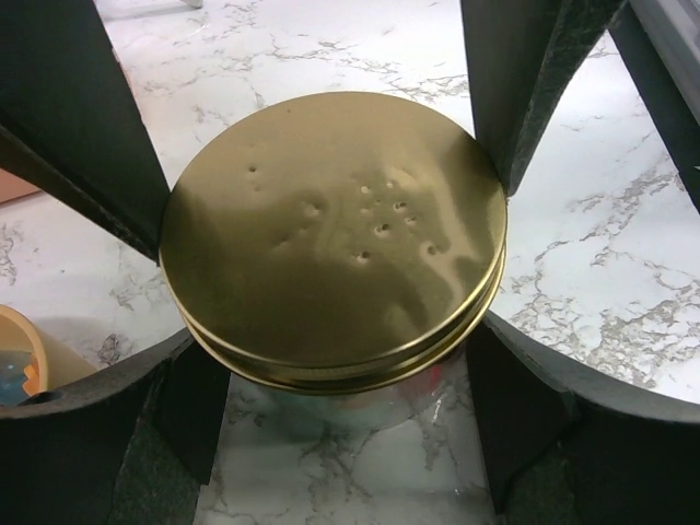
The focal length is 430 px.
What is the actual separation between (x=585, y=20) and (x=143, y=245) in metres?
0.097

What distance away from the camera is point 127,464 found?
7.7 centimetres

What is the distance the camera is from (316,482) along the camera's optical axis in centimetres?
12.8

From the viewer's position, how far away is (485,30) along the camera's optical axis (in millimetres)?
91

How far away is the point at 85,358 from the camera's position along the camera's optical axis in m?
0.156

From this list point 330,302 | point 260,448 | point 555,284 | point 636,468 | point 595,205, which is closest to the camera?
point 636,468

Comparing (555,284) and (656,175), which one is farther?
(656,175)

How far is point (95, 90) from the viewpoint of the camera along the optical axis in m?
0.087

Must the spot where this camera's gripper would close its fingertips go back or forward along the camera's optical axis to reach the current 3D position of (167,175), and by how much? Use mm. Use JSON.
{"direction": "forward", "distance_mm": 61}

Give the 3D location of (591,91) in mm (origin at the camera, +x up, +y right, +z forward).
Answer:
(92, 125, 226)

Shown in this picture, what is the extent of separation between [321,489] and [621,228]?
152 millimetres

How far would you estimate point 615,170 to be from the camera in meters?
0.193

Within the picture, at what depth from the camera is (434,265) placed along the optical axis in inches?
3.58

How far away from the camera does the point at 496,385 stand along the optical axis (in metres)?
0.119

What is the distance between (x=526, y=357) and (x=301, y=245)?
5.8 cm

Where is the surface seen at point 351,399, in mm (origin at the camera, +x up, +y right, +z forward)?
(-32, -1, 102)

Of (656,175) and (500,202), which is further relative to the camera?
(656,175)

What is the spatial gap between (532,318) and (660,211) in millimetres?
80

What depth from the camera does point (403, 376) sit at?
89 millimetres

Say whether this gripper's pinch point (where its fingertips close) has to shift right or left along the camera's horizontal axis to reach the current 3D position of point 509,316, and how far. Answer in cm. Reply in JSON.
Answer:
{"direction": "right", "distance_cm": 5.7}

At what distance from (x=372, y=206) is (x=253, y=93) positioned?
179 millimetres

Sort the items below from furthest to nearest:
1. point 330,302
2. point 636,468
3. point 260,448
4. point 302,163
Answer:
point 260,448, point 302,163, point 330,302, point 636,468

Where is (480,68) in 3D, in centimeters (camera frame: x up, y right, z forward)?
(4.5, 2.9, 9.8)

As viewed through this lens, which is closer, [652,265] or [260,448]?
[260,448]

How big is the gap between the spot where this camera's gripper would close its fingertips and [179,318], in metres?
0.067

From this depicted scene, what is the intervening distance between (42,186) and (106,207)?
1.1cm

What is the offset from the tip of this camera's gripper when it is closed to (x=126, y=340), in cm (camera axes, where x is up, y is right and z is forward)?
(-1.0, -8.4, 1.0)
